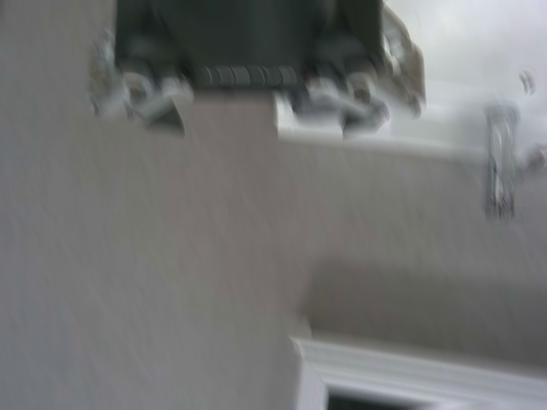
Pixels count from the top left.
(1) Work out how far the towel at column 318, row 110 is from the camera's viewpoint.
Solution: 22.0 in, roughly.
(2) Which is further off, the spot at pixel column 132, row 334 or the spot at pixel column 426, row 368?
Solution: The spot at pixel column 132, row 334 is further.
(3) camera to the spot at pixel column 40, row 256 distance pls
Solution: It's roughly 27.4 in from the lens.
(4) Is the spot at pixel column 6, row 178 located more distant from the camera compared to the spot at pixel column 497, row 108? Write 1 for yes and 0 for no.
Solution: 1
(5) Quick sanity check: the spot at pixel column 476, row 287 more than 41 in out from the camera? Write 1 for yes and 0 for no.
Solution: 0
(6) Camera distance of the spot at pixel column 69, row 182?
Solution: 27.7 in.
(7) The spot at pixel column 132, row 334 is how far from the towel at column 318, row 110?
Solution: I'd say 22.4 in.
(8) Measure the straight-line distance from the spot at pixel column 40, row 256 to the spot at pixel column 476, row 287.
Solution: Looks like 34.7 in.
